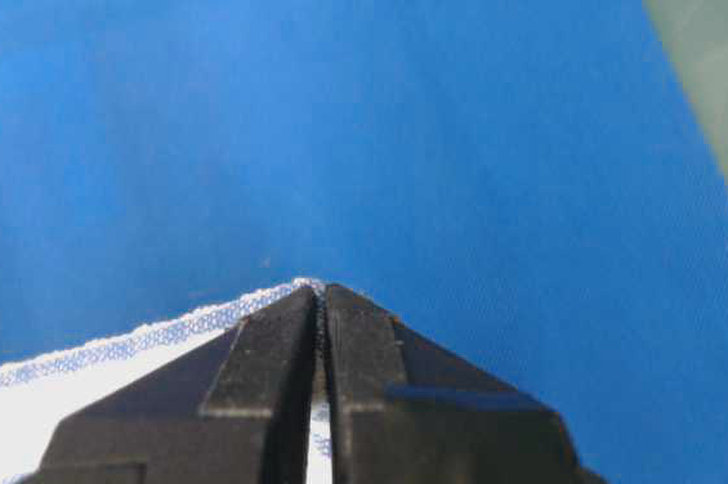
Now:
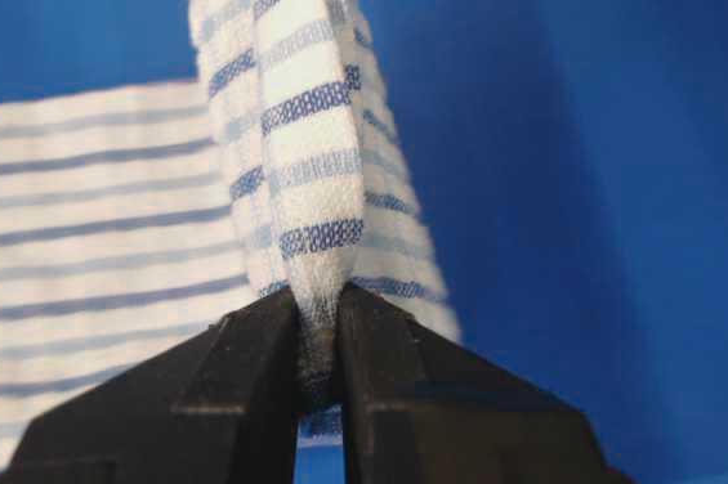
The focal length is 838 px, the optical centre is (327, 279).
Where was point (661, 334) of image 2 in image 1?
out of view
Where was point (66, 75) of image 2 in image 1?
out of view
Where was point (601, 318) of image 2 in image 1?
out of view
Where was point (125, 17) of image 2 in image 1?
out of view
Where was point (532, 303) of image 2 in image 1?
out of view
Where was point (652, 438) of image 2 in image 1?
out of view
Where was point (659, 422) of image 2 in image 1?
out of view
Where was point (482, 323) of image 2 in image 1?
out of view
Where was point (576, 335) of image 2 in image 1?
out of view
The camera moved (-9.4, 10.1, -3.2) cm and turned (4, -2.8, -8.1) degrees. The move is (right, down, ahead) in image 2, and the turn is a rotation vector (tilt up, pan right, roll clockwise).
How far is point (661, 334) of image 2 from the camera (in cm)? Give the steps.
Match in image 1: out of view, so can't triangulate
Depth by eye ≈ 27.6 cm
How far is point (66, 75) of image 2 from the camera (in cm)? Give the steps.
Match in image 1: out of view, so can't triangulate
Depth by eye ≈ 30.7 cm
